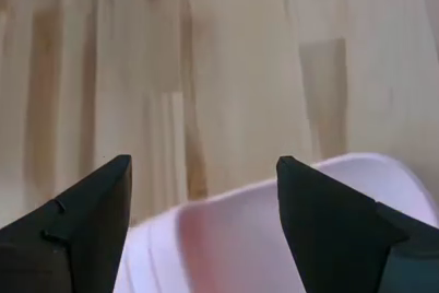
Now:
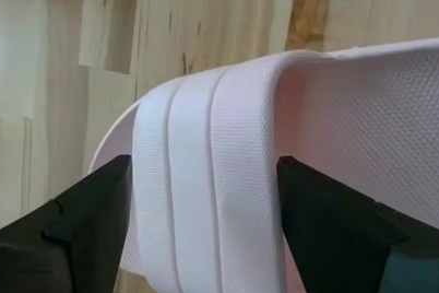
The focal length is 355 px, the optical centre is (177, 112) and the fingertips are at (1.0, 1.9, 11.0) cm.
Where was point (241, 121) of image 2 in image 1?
[167, 248]
